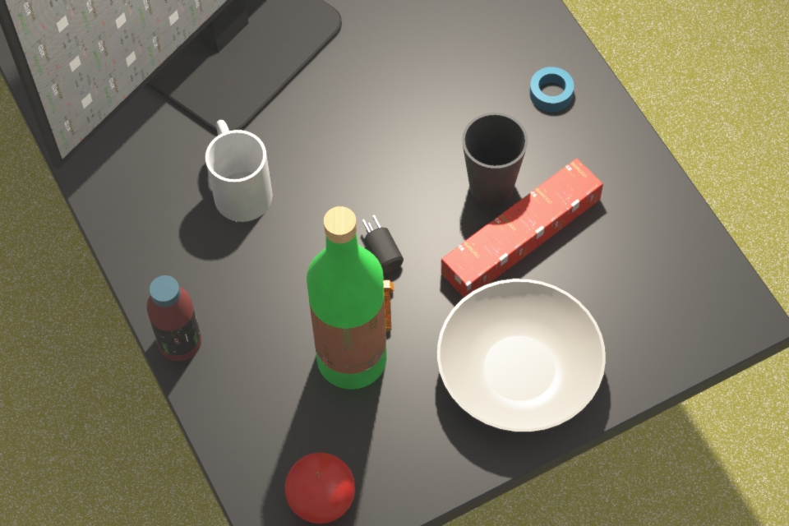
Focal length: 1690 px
What is the Euclidean distance between the cup @ (493, 149) and the mug @ (238, 163)?
A. 1 foot
B. 2 feet
Answer:
A
What is the Euclidean distance between the spot at pixel (7, 226) and the bowl @ (521, 355)?
A. 7 feet
B. 4 feet
Answer:
B
What is the Euclidean distance between the spot at pixel (35, 161) and the spot at pixel (476, 23)?
A. 3 feet
B. 5 feet
Answer:
A
What is the Euclidean distance between the spot at pixel (101, 392) and the bottle @ (347, 306)?
A. 10 feet
B. 18 feet
C. 5 feet
D. 3 feet
Answer:
D
What is the Euclidean distance between the spot at pixel (234, 427) and the spot at pixel (378, 222)?
A. 2 feet
B. 1 foot
Answer:
B
